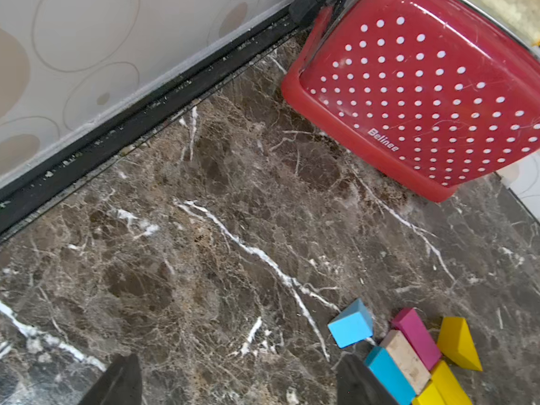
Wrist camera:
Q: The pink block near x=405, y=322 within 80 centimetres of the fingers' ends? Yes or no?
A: yes
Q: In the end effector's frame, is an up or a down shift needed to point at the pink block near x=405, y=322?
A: down
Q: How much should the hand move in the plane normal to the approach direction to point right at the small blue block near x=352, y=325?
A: 13.0 centimetres right, then 18.8 centimetres down
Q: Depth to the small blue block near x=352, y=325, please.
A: 34.5 centimetres
